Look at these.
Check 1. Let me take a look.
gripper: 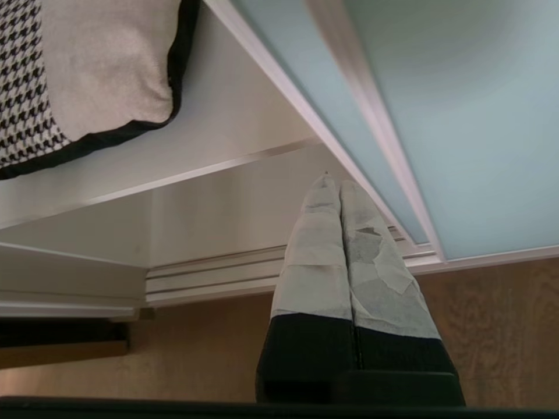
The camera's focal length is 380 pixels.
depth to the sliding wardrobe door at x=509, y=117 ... 264 mm.
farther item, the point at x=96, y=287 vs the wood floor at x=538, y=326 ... The point at x=96, y=287.
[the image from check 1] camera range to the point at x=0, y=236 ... 759 mm.
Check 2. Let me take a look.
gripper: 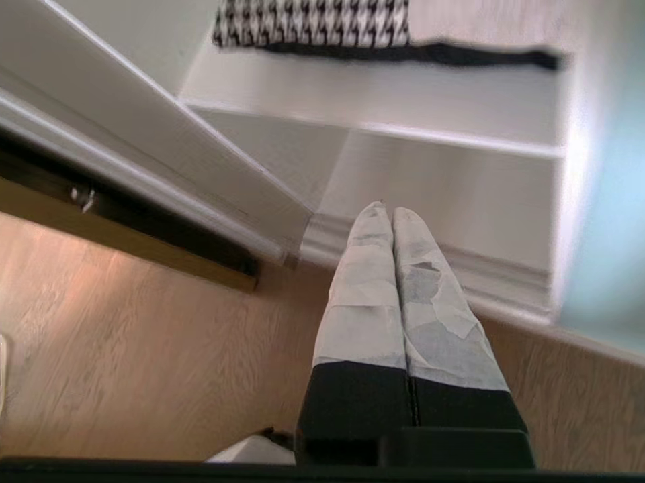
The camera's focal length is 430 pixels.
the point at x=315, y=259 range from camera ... 1051 mm.
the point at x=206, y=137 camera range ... 730 mm.
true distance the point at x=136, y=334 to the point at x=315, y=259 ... 613 mm.
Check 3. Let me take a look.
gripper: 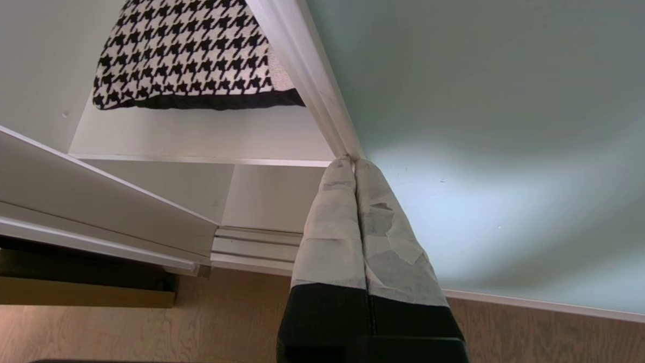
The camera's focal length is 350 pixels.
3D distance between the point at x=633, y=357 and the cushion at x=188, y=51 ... 993 mm.
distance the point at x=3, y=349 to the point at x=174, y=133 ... 1189 mm.
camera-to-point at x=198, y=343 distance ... 930 mm.
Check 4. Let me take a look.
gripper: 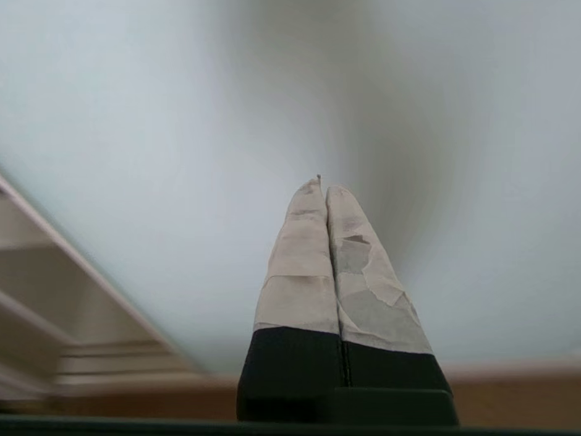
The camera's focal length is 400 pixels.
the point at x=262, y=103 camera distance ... 329 mm.
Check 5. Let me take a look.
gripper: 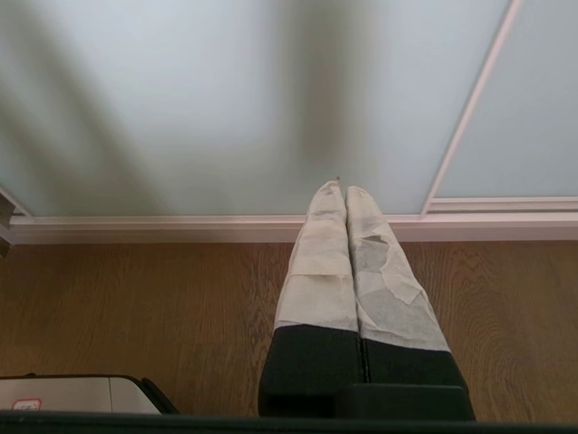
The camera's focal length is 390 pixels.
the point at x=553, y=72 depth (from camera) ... 509 mm.
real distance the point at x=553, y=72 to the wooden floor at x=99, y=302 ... 915 mm.
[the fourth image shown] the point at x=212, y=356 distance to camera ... 808 mm.
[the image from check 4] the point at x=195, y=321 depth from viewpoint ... 666 mm.
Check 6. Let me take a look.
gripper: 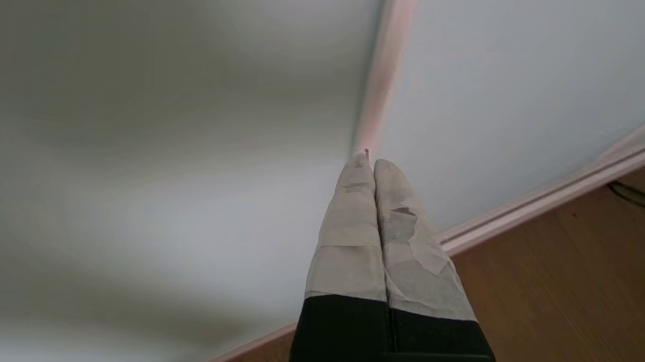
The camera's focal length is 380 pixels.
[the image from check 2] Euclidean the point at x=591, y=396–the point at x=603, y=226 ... 610 mm.
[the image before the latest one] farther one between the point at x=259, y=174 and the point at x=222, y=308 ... The point at x=222, y=308.
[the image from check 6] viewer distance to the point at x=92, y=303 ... 299 mm.
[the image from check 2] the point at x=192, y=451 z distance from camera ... 1084 mm.
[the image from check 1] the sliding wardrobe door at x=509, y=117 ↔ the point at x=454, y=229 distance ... 311 mm.
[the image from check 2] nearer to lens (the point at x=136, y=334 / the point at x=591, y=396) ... The point at x=591, y=396.
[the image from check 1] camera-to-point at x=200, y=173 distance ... 506 mm.
